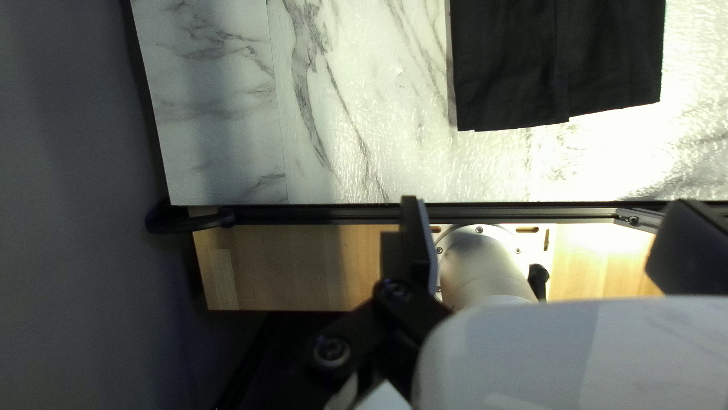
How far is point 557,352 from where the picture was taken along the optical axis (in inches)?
2.67

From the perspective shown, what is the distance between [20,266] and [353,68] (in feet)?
1.220

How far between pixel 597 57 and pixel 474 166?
0.165 m

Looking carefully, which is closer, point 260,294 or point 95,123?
point 95,123

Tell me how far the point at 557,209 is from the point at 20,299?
550mm

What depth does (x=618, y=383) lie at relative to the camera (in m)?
0.063

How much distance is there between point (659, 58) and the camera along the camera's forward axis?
0.417 m

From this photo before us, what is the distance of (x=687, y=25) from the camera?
413mm

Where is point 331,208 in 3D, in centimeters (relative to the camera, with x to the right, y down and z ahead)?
(-4.4, -0.9, 51.5)

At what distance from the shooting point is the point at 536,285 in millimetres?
520

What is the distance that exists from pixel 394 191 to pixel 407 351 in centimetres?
40.7

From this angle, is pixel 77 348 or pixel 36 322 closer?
pixel 36 322

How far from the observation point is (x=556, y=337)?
0.232ft

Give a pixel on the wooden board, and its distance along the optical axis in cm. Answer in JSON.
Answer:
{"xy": [304, 262], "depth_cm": 56.0}

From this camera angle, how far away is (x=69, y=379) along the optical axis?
0.414 metres

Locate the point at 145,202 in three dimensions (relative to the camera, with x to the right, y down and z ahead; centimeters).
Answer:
(-27.8, -1.6, 51.7)

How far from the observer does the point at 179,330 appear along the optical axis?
0.593 m

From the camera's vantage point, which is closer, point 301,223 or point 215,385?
point 301,223
